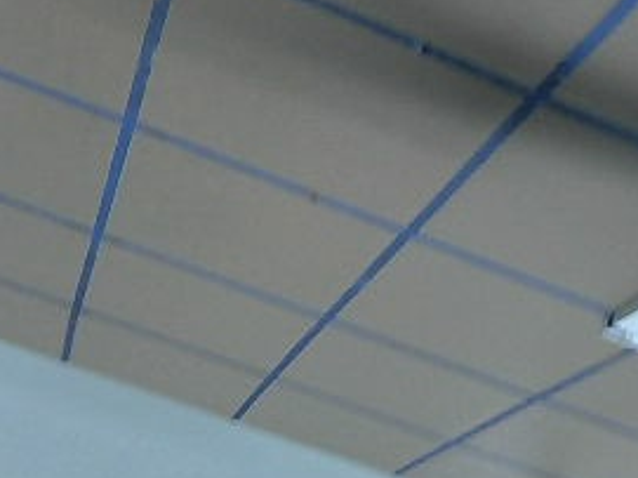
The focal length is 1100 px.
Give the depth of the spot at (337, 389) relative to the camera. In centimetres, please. 128.1 cm.
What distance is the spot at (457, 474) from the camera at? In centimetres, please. 145.6 cm.
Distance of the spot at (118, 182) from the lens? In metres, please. 0.961 m.
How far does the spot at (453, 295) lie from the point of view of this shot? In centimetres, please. 97.5 cm.
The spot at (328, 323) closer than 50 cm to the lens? No.
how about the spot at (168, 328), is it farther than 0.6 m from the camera Yes.
